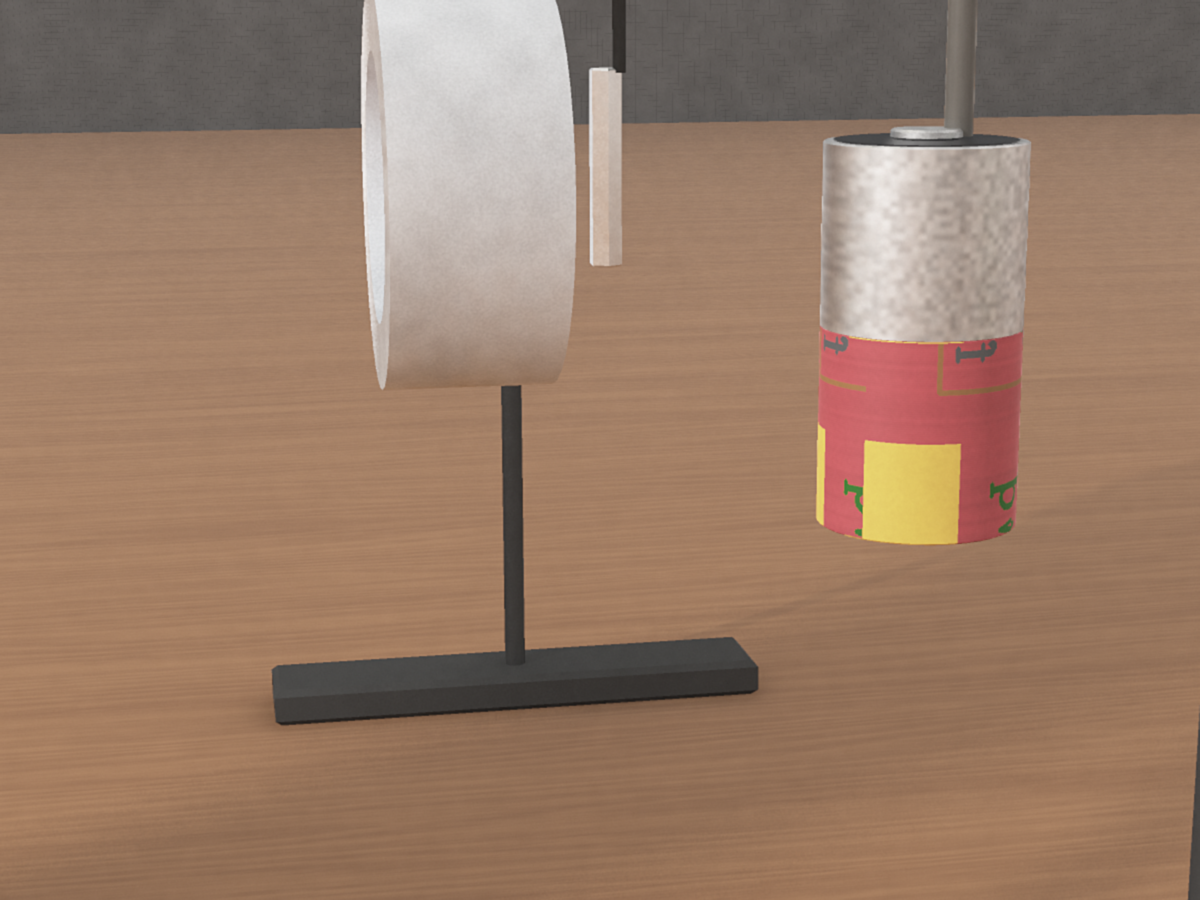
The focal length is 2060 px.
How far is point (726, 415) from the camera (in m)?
1.15
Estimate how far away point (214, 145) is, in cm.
324.3
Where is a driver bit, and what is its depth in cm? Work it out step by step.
Position in the image: (605, 167)
Edge pixels: (605, 68), (605, 267)
Apparent size = 267 - 68 = 199 px
Physical size ~ 4.6 cm
Distance = focal length * physical size / apparent size = 2060 * 4.6 / 199 = 47.6 cm
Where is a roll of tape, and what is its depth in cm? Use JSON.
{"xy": [467, 191], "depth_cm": 52.5}
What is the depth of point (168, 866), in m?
0.56
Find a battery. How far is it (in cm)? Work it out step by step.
Position in the image: (921, 334)
Edge pixels: (917, 544), (927, 126)
Apparent size = sqrt((927 - 917)**2 + (544 - 126)**2) = 418 px
Physical size ~ 5.2 cm
Distance = focal length * physical size / apparent size = 2060 * 5.2 / 418 = 25.6 cm
